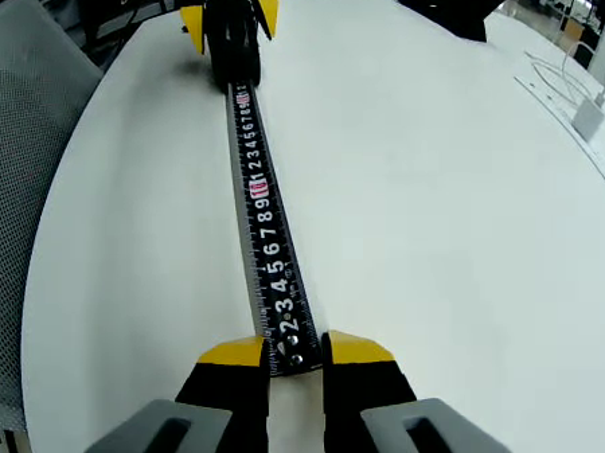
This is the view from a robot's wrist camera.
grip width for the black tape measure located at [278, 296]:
26 millimeters
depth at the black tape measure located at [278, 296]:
129 millimeters
